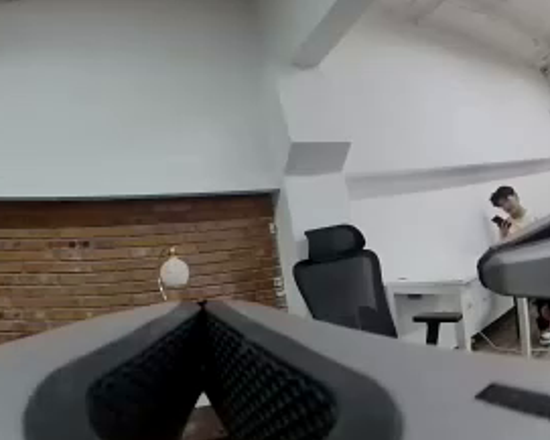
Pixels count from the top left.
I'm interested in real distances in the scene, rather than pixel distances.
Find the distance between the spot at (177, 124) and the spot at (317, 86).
87.0 centimeters or so.
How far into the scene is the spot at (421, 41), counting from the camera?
I'd say 274.8 centimeters.
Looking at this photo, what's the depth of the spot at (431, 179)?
248.5 centimeters from the camera.
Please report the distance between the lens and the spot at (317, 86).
The spot at (317, 86) sits about 173.3 centimeters away.
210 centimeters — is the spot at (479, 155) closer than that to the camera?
No.
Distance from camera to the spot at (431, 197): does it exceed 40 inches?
Yes.
